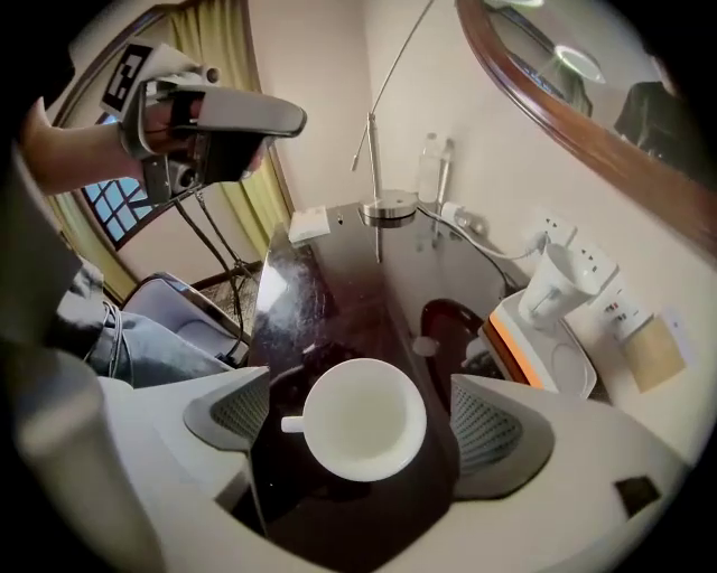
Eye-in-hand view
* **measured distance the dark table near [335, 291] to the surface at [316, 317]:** 0.06 m
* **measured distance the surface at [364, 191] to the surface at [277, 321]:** 1.08 m
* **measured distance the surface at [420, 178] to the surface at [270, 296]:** 0.55 m
